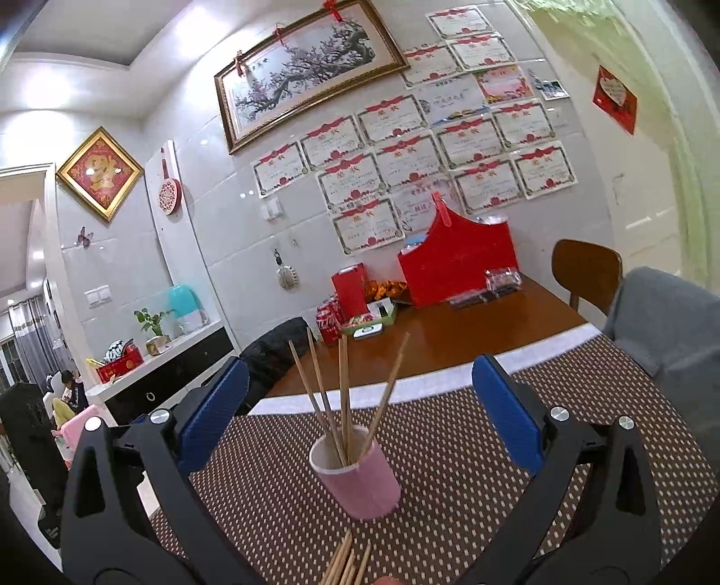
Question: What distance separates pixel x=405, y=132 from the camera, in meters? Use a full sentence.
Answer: The picture puts pixel x=405, y=132 at a depth of 1.029 m.

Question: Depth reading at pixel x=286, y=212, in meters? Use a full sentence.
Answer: From where the picture was taken, pixel x=286, y=212 is about 1.235 m away.

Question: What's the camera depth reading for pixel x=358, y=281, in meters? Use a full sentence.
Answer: From the viewpoint of this photo, pixel x=358, y=281 is 1.087 m away.

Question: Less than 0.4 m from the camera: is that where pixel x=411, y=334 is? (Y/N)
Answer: N

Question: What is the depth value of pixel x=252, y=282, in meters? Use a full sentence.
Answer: Seen from the camera, pixel x=252, y=282 lies at a depth of 1.368 m.

